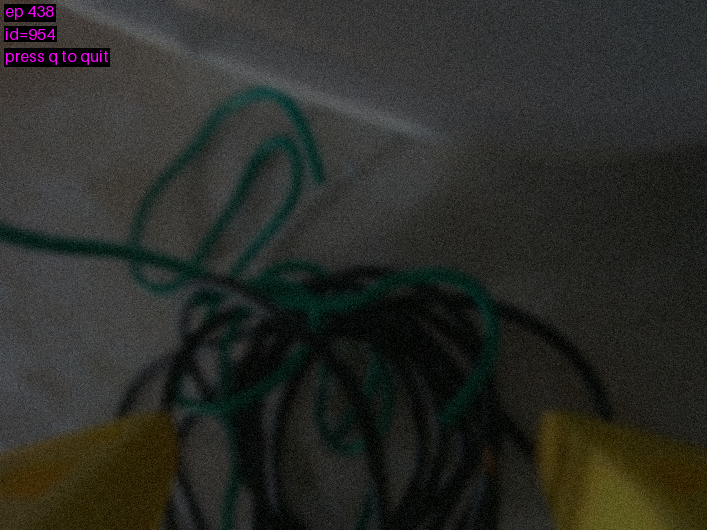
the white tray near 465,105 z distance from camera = 111 mm
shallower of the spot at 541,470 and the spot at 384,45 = The spot at 541,470
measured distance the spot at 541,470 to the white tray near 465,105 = 88 mm
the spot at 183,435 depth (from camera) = 141 mm
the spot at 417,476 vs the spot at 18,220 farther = The spot at 18,220
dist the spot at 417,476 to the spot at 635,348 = 63 mm
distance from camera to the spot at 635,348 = 104 mm
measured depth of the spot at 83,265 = 149 mm
